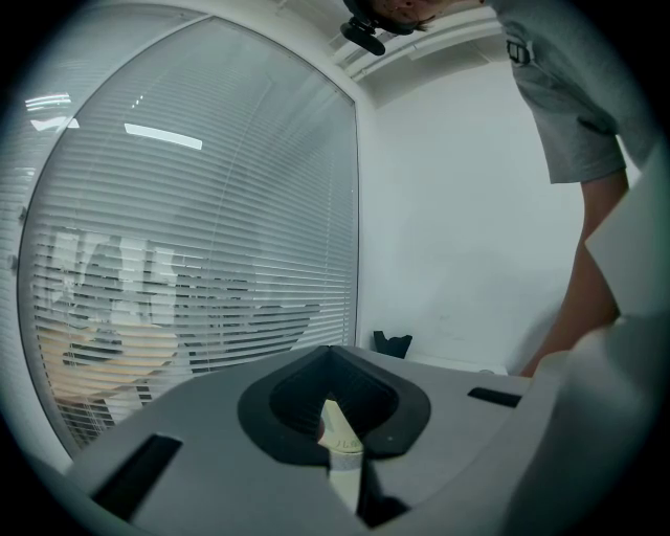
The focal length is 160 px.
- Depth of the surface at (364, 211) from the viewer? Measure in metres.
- Approximately 0.814 m.
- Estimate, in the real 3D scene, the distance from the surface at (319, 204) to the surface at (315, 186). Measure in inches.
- Looks like 2.9 in.
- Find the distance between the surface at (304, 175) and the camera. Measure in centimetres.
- I'd say 52.9 cm.
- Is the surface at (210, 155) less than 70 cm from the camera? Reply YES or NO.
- YES
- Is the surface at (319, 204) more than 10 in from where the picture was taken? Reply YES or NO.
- YES
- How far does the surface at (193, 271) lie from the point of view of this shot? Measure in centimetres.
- The depth is 28.4 cm.
